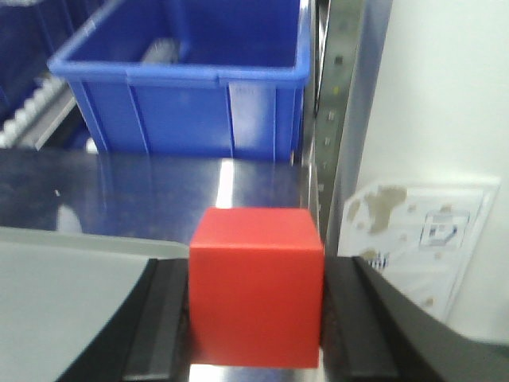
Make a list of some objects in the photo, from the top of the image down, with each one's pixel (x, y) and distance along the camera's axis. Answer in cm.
1. blue plastic bin: [23, 56], 78.4 cm
2. blue plastic bin: [221, 78], 50.1 cm
3. gray tray: [58, 290], 39.3 cm

